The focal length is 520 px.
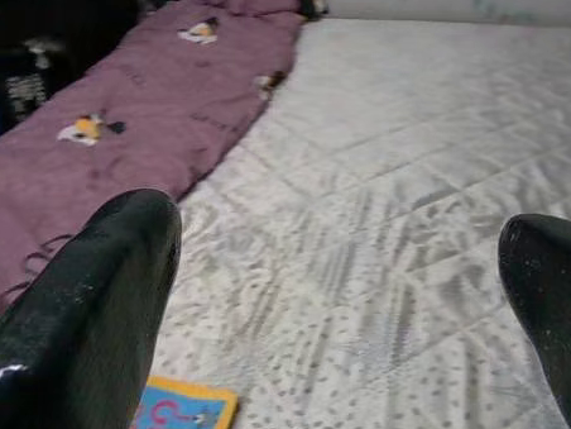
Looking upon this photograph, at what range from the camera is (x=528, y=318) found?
0.297 ft

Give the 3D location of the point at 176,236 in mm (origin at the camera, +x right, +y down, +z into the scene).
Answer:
(-22, 4, 103)

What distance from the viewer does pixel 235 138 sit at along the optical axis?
2.849 feet

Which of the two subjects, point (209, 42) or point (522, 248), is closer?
point (522, 248)

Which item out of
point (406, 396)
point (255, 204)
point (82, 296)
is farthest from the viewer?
point (255, 204)

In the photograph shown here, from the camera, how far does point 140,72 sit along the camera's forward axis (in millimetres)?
1057

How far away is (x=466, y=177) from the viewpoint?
0.736 meters

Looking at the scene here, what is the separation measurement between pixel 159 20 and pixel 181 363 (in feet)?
3.293

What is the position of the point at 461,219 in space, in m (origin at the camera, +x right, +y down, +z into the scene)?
(0.232, 0.007, 0.664)

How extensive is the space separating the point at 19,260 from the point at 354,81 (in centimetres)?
69.3

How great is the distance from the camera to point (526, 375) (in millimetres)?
475

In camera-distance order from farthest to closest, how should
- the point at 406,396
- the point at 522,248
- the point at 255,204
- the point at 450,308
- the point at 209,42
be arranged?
the point at 209,42 > the point at 255,204 > the point at 450,308 > the point at 406,396 > the point at 522,248

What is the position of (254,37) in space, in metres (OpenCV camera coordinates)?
(-0.072, -0.405, 1.161)

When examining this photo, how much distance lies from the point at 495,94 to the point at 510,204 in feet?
1.161

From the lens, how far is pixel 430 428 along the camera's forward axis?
444 mm

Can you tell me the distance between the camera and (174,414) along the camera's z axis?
1.546ft

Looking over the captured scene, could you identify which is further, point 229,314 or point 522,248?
point 229,314

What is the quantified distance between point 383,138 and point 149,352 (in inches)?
30.96

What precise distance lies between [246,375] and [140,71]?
2.498 feet

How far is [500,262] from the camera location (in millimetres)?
101

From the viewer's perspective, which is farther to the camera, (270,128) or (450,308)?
(270,128)

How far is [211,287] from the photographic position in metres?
0.604

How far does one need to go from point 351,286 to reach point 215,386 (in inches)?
7.28
